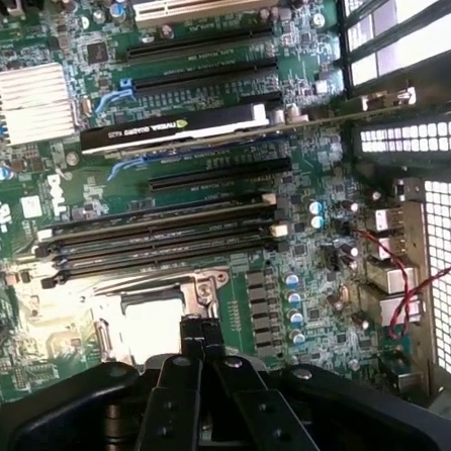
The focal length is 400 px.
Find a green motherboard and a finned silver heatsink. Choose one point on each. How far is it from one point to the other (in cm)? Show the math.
Green motherboard: at (3, 193), depth: about 25.8 cm
Finned silver heatsink: at (32, 99), depth: about 24.1 cm
Difference in the image plane: about 6.2 cm
Depth difference = 25.8 - 24.1 = 1.7 cm
Total distance = sqrt(difference in the image plane^2 + depth difference^2) = sqrt(6.2^2 + 1.7^2) = 6.4 cm
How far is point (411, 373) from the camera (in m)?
0.248
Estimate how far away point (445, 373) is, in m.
0.227
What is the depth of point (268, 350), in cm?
26.5
